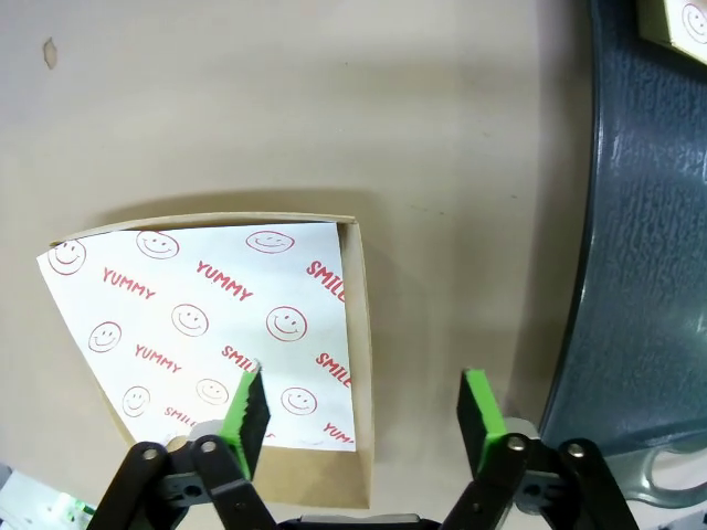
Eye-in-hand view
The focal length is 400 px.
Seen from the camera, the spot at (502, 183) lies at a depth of 13.6 centimeters.
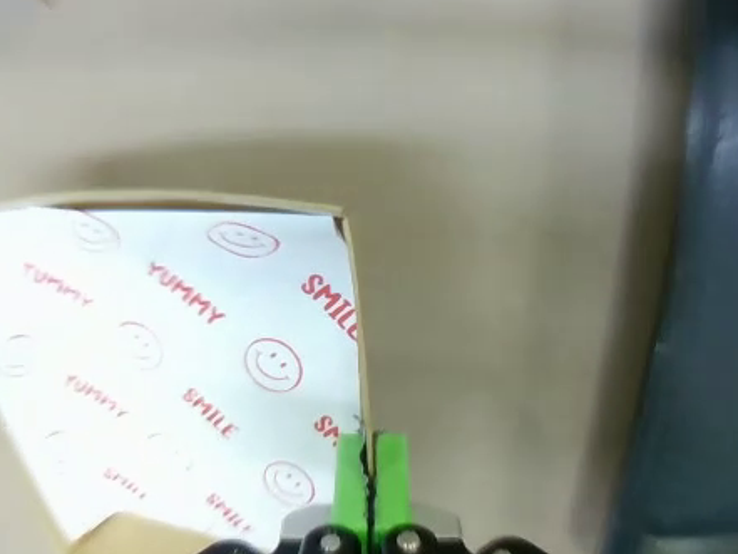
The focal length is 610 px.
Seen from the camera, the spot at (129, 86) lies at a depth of 19.9 centimeters.
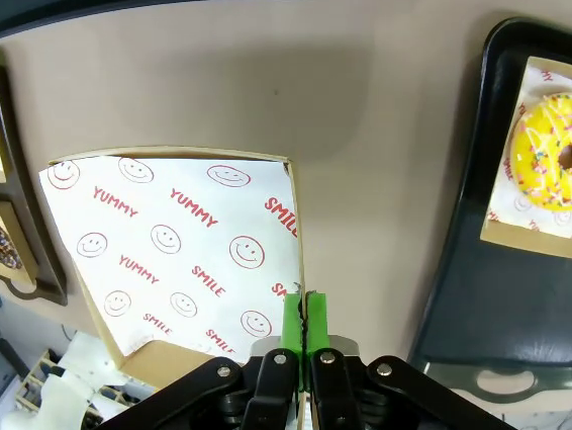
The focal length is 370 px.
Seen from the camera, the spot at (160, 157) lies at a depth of 13.9 centimeters.
